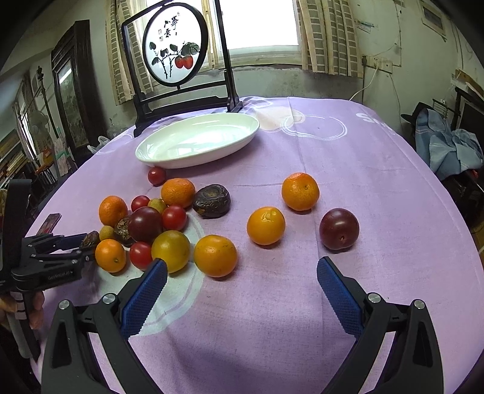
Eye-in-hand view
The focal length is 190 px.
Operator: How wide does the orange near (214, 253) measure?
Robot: about 1.4 inches
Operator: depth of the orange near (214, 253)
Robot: about 5.6 inches
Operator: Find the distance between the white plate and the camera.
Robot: about 15.0 inches
